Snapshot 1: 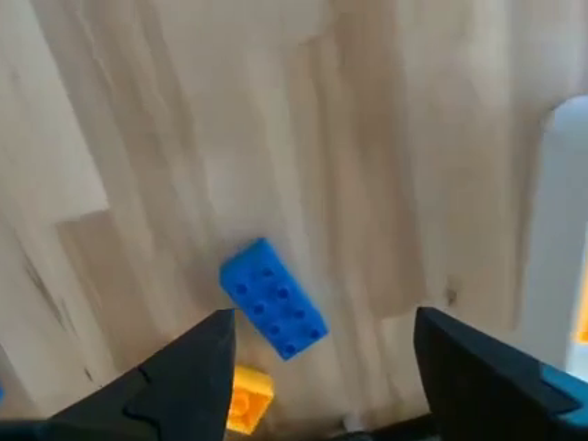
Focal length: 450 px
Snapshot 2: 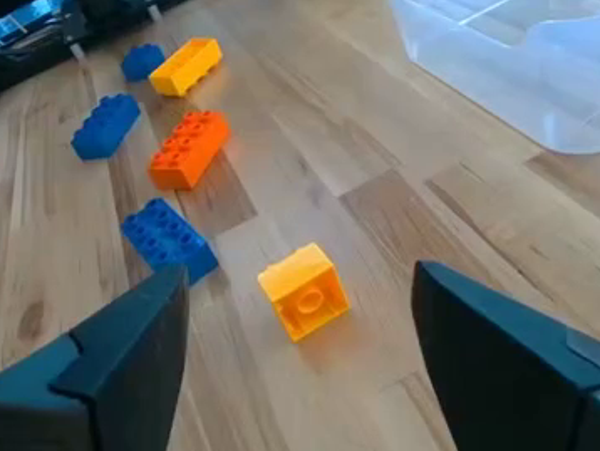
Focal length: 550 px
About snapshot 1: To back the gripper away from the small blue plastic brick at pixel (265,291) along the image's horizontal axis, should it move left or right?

Right

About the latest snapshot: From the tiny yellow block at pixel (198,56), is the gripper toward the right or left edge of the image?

Right

